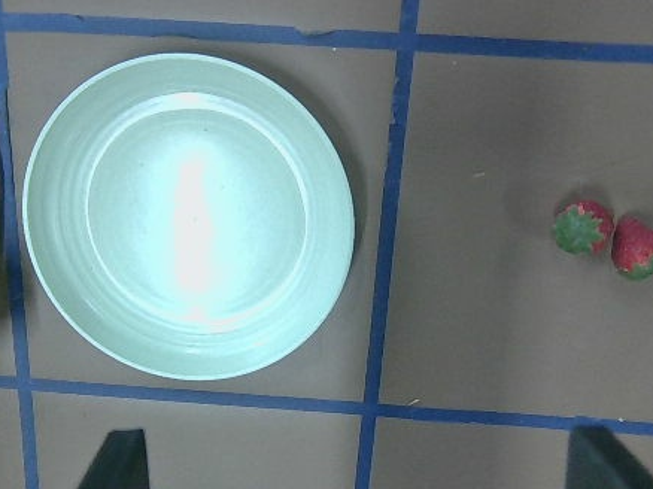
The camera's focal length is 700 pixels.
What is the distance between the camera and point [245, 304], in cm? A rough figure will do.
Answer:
44 centimetres
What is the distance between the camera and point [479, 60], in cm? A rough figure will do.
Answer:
40 centimetres
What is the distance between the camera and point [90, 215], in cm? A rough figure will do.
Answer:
42 centimetres
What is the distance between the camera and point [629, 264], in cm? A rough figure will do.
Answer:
41 centimetres
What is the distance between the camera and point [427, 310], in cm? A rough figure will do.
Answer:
45 centimetres
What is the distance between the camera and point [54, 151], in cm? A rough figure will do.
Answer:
40 centimetres
